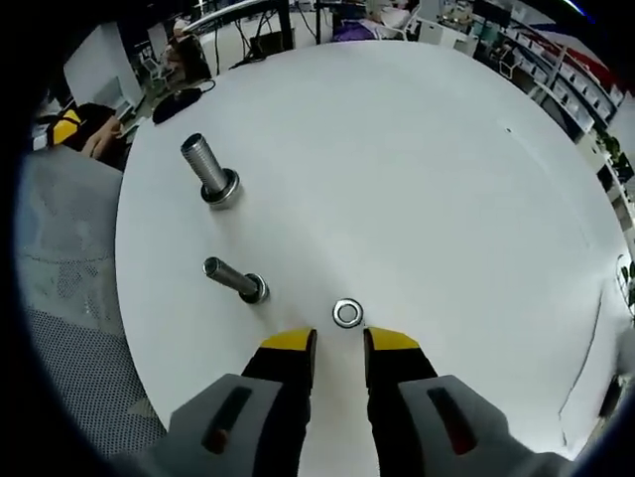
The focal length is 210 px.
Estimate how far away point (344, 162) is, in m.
0.180
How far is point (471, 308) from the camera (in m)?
0.124
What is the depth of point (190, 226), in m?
0.158
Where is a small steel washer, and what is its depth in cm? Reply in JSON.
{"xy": [347, 302], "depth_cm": 13.1}
